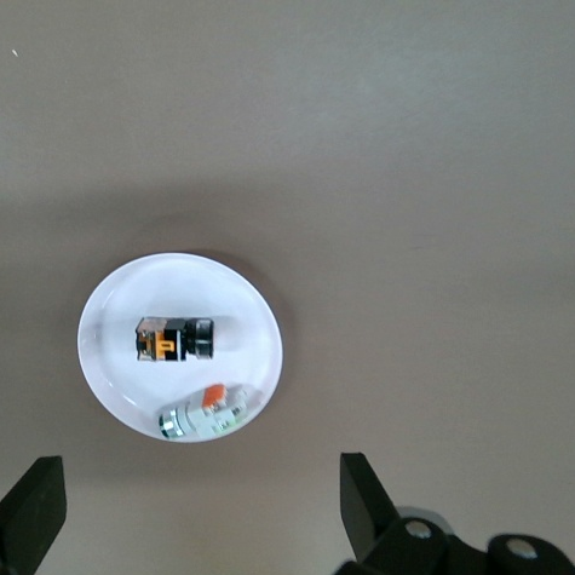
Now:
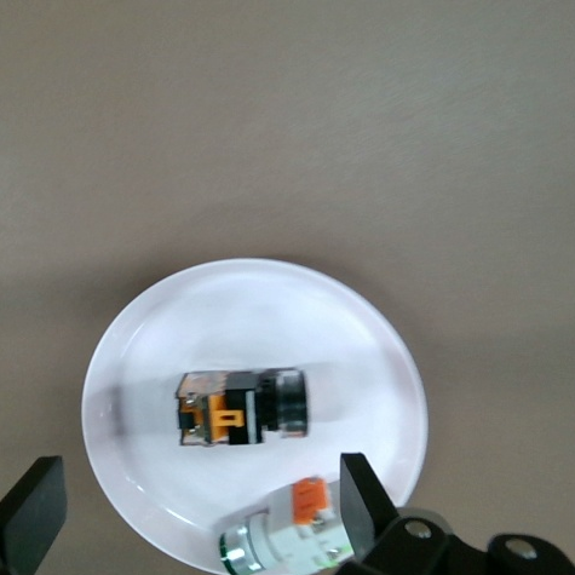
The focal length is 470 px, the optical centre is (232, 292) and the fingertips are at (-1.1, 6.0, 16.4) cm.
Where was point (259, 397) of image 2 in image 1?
[184, 335]
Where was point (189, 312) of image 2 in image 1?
[146, 281]
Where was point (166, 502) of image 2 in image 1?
[128, 395]
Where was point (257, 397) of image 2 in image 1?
[182, 334]
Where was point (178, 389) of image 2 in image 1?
[137, 327]
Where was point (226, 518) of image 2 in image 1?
[164, 406]
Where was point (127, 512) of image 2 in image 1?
[104, 400]
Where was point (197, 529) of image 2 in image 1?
[147, 412]
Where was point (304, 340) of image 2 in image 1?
[216, 302]
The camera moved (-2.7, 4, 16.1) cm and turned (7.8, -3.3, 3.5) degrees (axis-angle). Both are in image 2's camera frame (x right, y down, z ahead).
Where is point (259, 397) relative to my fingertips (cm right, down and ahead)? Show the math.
Same point in image 1: (184, 335)
Lens distortion: small
Without the rotation = (184, 335) rotated by (-7.8, 3.3, -3.5) degrees = (215, 403)
Shift in x = 215 - 259 = -44 px
Pixels from centre = 215 - 232 = -17 px
Depth = (focal length × move right - pixels from centre × move ahead) / shift = (470 × (-2.7) - (-17) × 16.1) / (-44) = (-1269 - (-273.7)) / (-44) = -995.3 / (-44) = 22.6 cm
Right of the camera = (x - centre x) × depth / focal length = (259 - 232) × 22.6 / 470 = 1.3 cm
Down from the camera = (y - centre y) × depth / focal length = (397 - 292) × 22.6 / 470 = 5.0 cm
From the fingertips = (right, down, depth) - fingertips = (1.3, 5.0, 22.6) - (-1.1, 6.0, 16.4) = (2.4, -1.0, 6.2) cm
Between the fingers? no
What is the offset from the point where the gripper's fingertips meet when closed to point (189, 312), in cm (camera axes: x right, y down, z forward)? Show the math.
Same point in image 1: (146, 281)
Lens distortion: small
Without the rotation = (146, 281) rotated by (-7.8, 3.3, -3.5) degrees = (175, 349)
Shift in y = 349 - 312 = 37 px
Pixels from centre = 349 - 292 = 57 px
Depth = (focal length × move down - pixels from centre × move ahead) / shift = (470 × 4 - 57 × 16.1) / 37 = (1880 - 917.7) / 37 = 962.3 / 37 = 26.0 cm
Right of the camera = (x - centre x) × depth / focal length = (189 - 232) × 26.0 / 470 = -2.4 cm
Down from the camera = (y - centre y) × depth / focal length = (312 - 292) × 26.0 / 470 = 1.1 cm
From the fingertips = (right, down, depth) - fingertips = (-2.4, 1.1, 26.0) - (-1.1, 6.0, 16.4) = (-1.3, -4.9, 9.6) cm
Between the fingers? no
